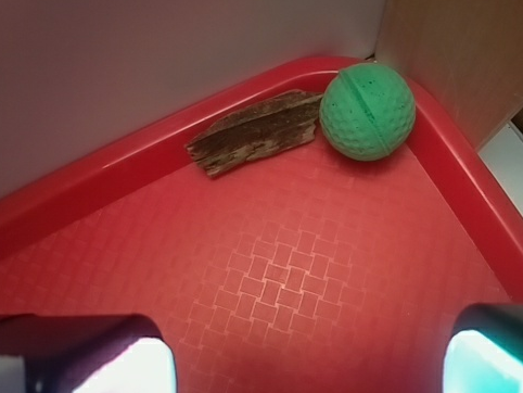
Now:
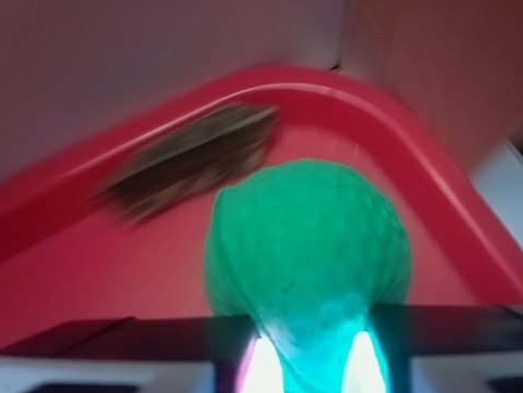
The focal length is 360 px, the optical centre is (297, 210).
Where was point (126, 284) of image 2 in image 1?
[198, 211]
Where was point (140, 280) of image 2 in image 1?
[209, 208]
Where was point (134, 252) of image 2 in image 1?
[202, 186]
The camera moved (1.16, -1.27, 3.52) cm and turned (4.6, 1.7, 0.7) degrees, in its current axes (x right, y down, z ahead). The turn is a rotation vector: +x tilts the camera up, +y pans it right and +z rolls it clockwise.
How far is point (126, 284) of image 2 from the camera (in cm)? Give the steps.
Same point in image 1: (198, 211)
Lens distortion: small
With the camera's turn undone = (198, 211) rotated by (-4.6, -1.7, -0.7) degrees = (186, 241)
Shift in x = 186 - 126 = 60 px
Pixels from centre = 186 - 297 = -111 px
Depth = (focal length * move right - pixels from centre * move ahead) / shift = (360 * 1.16 - (-111) * 3.52) / 60 = (417.6 - (-390.72)) / 60 = 808.32 / 60 = 13.5 cm
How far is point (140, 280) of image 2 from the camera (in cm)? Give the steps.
Same point in image 1: (209, 208)
Lens distortion: small
With the camera's turn undone = (209, 208) rotated by (-4.6, -1.7, -0.7) degrees = (197, 238)
Shift in x = 197 - 140 = 57 px
Pixels from centre = 197 - 297 = -100 px
Depth = (focal length * move right - pixels from centre * move ahead) / shift = (360 * 1.16 - (-100) * 3.52) / 57 = (417.6 - (-352)) / 57 = 769.6 / 57 = 13.5 cm
